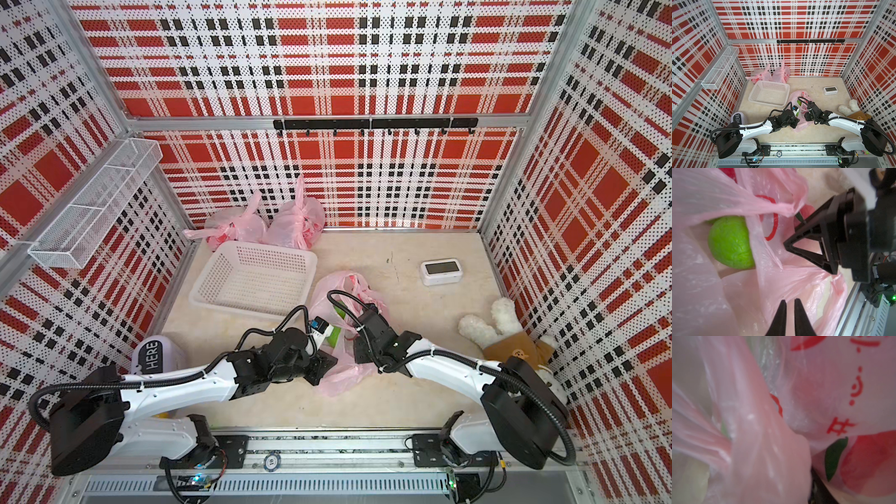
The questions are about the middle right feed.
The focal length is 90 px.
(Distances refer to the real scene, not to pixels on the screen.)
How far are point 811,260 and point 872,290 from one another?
0.859 feet

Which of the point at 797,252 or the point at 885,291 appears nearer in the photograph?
the point at 797,252

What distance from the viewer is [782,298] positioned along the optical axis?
6.71 inches

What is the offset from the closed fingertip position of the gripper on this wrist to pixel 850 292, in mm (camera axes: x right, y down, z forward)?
(169, 50, 144)

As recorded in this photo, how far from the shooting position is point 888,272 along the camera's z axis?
24.4 centimetres

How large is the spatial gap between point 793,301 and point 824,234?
0.468ft

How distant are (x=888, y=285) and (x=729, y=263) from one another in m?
0.420

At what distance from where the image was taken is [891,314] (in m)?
0.267

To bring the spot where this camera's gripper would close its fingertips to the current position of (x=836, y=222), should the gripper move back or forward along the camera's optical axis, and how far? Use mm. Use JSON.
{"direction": "back", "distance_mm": 21}

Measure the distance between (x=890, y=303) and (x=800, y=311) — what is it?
39.5 centimetres

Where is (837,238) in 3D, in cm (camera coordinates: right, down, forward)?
(4.8, -1.1, 8.2)

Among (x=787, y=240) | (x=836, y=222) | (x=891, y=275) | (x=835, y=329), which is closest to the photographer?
(x=836, y=222)

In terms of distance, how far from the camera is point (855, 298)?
0.790ft

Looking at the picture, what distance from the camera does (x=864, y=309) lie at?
0.240 m

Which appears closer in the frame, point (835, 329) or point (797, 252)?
point (797, 252)

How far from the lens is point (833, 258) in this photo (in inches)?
3.84

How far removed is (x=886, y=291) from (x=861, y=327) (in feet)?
0.435

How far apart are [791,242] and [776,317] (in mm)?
88

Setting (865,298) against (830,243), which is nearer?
(830,243)

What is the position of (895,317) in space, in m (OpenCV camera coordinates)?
(0.341, 0.189, 0.269)

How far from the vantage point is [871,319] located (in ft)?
0.775

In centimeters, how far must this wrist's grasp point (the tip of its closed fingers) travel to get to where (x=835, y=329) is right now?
17.8

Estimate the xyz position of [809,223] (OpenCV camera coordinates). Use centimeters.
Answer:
(3.0, -3.0, 10.5)

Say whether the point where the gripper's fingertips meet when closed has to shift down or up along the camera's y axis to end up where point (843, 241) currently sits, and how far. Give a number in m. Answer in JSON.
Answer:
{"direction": "up", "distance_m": 0.058}

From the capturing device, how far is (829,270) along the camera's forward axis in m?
0.116

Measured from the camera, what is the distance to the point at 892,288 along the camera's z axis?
0.260 meters

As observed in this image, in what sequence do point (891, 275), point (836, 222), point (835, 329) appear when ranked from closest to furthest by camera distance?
point (836, 222), point (835, 329), point (891, 275)
